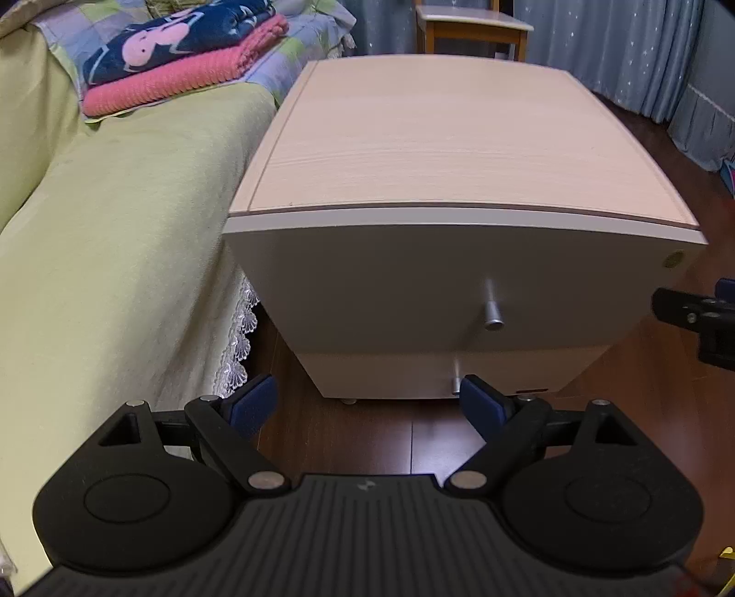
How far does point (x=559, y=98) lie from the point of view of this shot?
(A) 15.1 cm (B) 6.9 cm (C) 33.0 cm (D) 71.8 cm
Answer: C
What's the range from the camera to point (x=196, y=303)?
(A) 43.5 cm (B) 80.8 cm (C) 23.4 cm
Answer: A
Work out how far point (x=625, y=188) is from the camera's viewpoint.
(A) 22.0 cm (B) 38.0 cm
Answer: A
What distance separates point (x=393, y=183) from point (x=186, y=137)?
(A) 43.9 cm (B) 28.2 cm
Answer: A
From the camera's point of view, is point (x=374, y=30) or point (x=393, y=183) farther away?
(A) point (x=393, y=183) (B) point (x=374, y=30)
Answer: B
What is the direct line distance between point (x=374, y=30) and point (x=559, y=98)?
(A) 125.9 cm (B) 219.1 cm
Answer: A
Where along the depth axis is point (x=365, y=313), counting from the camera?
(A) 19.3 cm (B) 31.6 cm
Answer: B
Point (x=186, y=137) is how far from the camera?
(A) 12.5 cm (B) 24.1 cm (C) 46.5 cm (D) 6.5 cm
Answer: C
